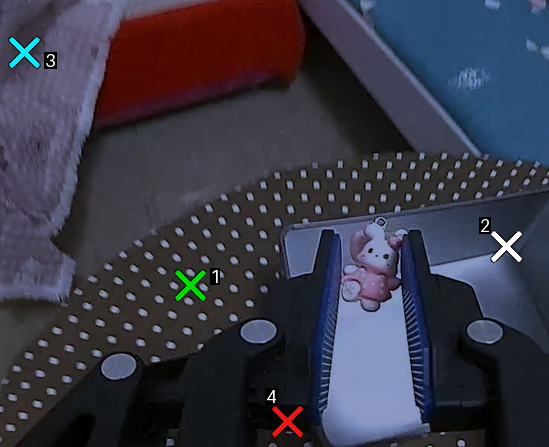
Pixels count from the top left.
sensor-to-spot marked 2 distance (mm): 240
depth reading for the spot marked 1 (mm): 250
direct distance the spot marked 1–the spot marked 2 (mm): 180
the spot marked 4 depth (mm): 74
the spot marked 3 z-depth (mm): 827
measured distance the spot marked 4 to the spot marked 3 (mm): 1004
